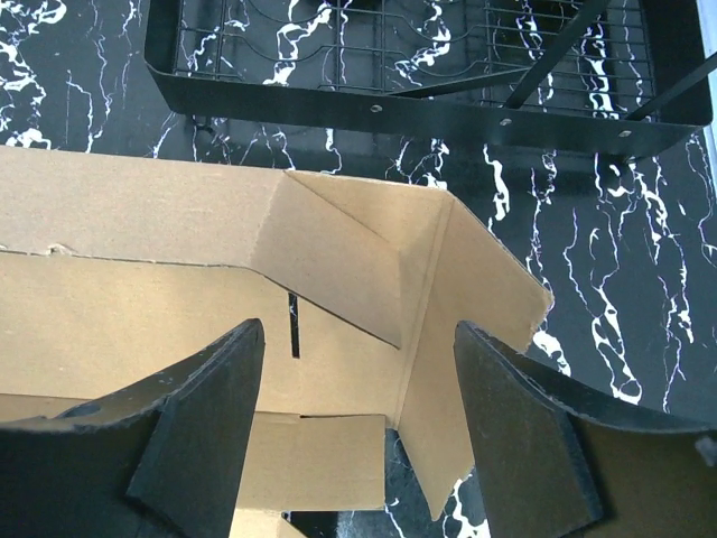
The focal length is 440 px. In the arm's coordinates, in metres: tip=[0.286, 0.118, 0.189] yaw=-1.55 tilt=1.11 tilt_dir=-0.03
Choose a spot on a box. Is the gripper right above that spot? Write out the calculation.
Box: at (203, 262)
Where the gripper would land: (342, 352)
Error right in the image ≈ -0.050 m
Error up in the image ≈ 0.019 m
Image right, in the arm's axes = (cos(yaw), sin(yaw)) = (cos(-1.55), sin(-1.55)) = (0.021, -1.000)
Image up, in the arm's axes = (-sin(yaw), cos(yaw)) = (1.000, 0.021)
Move = error right * image right + error up * image up = -0.050 * (0.021, -1.000) + 0.019 * (1.000, 0.021) = (0.018, 0.050) m
Goal = tip + move = (0.286, 0.118) + (0.018, 0.050) = (0.304, 0.168) m
Length of the move = sqrt(0.018^2 + 0.050^2) = 0.053 m
Lined up (within 0.02 m)? 0.053 >= 0.02, so no
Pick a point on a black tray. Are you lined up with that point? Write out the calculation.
Black tray: at (225, 58)
Where the gripper would land: (342, 352)
Error right in the image ≈ -0.095 m
Error up in the image ≈ 0.241 m
Image right, in the arm's axes = (cos(yaw), sin(yaw)) = (cos(-1.55), sin(-1.55)) = (0.021, -1.000)
Image up, in the arm's axes = (-sin(yaw), cos(yaw)) = (1.000, 0.021)
Move = error right * image right + error up * image up = -0.095 * (0.021, -1.000) + 0.241 * (1.000, 0.021) = (0.239, 0.100) m
Goal = tip + move = (0.286, 0.118) + (0.239, 0.100) = (0.525, 0.218) m
Length of the move = sqrt(0.239^2 + 0.100^2) = 0.259 m
Lined up (within 0.02 m)? 0.259 >= 0.02, so no
